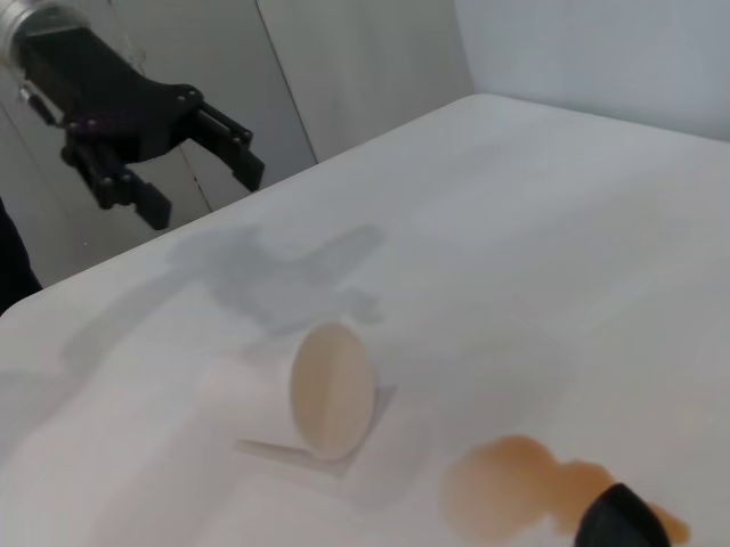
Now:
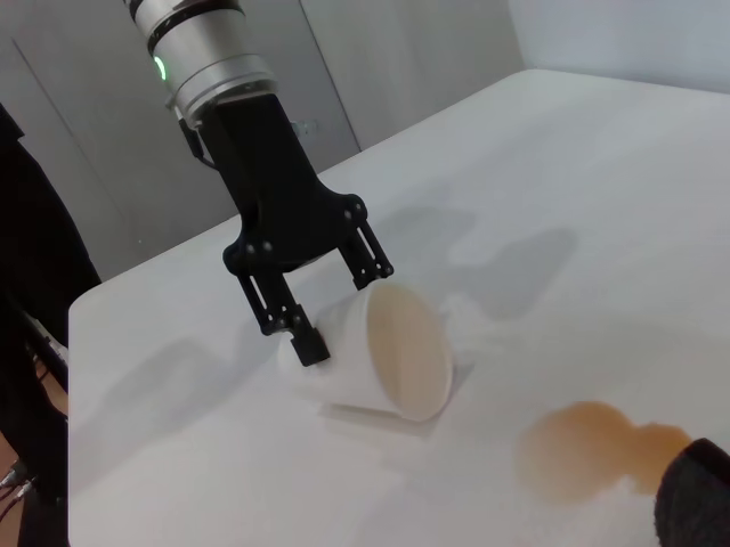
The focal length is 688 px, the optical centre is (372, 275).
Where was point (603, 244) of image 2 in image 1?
[538, 274]
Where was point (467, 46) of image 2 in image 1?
[417, 66]
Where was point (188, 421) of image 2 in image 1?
[107, 446]
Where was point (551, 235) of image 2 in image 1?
[488, 262]
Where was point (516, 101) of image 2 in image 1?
[461, 125]
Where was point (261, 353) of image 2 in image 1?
[189, 375]
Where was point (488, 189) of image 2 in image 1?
[430, 213]
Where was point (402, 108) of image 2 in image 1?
[352, 124]
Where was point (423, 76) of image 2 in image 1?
[374, 94]
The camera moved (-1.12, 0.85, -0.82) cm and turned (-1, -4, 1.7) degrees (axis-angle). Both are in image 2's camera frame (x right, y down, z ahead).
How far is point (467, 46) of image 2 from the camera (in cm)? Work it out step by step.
Same point in image 1: (417, 66)
Lens distortion: small
With the camera's turn undone = (417, 66) rotated by (1, 4, -1.7) degrees = (459, 49)
Disparity in x = 459 − 467 = -8 px, too small to triangulate
Depth ≈ 111.1 cm
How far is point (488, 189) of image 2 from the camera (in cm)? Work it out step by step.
Same point in image 1: (430, 213)
Lens distortion: small
With the camera's turn undone = (430, 213) rotated by (1, 4, -1.7) degrees = (477, 198)
Disparity in x = 477 − 488 = -11 px
Pixels from centre = 477 − 372 = 105 px
Depth = (focal length × move right − pixels from centre × move ahead) / disparity = (688 × (-1.12) − 105 × (-0.82)) / (-11) = (-770.56 − (-86.1)) / (-11) = -684.46 / (-11) = 62.2 cm
